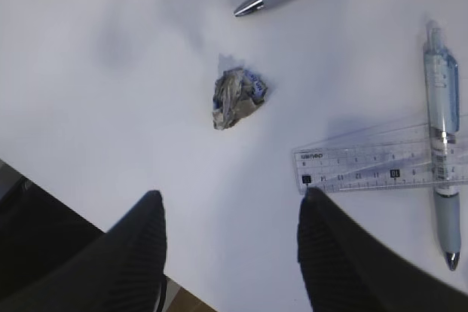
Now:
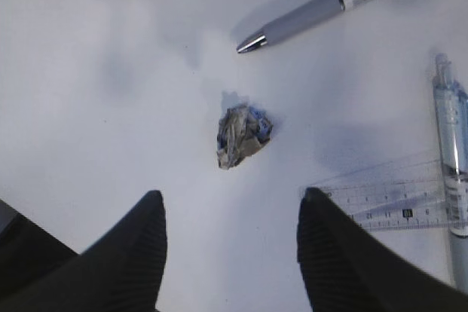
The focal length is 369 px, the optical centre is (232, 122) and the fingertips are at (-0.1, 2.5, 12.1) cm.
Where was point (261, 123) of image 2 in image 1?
[256, 85]
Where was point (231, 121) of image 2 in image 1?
[227, 83]
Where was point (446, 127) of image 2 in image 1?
[435, 91]
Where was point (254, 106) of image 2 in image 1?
[250, 69]
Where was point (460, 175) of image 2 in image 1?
[447, 137]
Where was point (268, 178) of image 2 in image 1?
[262, 140]
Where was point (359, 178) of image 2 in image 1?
[349, 140]
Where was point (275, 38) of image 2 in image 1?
[272, 2]
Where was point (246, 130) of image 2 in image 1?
[241, 91]
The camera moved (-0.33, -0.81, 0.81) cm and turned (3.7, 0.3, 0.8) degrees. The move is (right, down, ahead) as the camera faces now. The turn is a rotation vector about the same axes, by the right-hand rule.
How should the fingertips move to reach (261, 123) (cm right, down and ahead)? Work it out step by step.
Match in image 1: (256, 85)
Lens distortion: small
Corrected for the turn = (256, 85) rotated by (-3.7, -0.3, -0.8) degrees = (254, 109)
Parallax in y = 109 - 123 = -14 px
Pixels from centre = 109 - 122 = -13 px
Depth = (focal length * move down - pixels from centre * move ahead) / parallax = (369 * (-0.81) - (-13) * 0.81) / (-14) = (-298.89 - (-10.53)) / (-14) = -288.36 / (-14) = 20.6 cm
Right of the camera = (x - centre x) * depth / focal length = (261 - 232) * 20.6 / 369 = 1.6 cm
Down from the camera = (y - centre y) * depth / focal length = (123 - 122) * 20.6 / 369 = 0.1 cm
From the fingertips = (right, down, depth) - fingertips = (1.6, 0.1, 20.6) - (-0.1, 2.5, 12.1) = (1.7, -2.4, 8.5) cm
Would closing now pinch that exact spot? no
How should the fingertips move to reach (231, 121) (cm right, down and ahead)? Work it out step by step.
Match in image 1: (227, 83)
Lens distortion: small
Corrected for the turn = (227, 83) rotated by (-3.7, -0.3, -0.8) degrees = (225, 107)
Parallax in y = 107 - 121 = -14 px
Pixels from centre = 107 - 122 = -15 px
Depth = (focal length * move down - pixels from centre * move ahead) / parallax = (369 * (-0.81) - (-15) * 0.81) / (-14) = (-298.89 - (-12.15)) / (-14) = -286.74 / (-14) = 20.5 cm
Right of the camera = (x - centre x) * depth / focal length = (231 - 232) * 20.5 / 369 = -0.1 cm
Down from the camera = (y - centre y) * depth / focal length = (121 - 122) * 20.5 / 369 = -0.1 cm
From the fingertips = (right, down, depth) - fingertips = (-0.1, -0.1, 20.5) - (-0.1, 2.5, 12.1) = (0.0, -2.6, 8.4) cm
Would closing now pinch that exact spot? no
